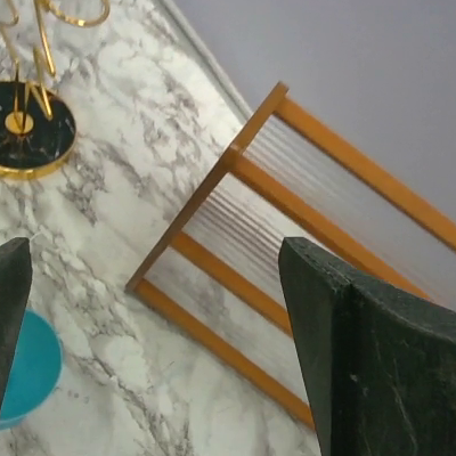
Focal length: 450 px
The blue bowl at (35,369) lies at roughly thirty-five centimetres from the camera.
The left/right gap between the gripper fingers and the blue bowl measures ten centimetres to the left.
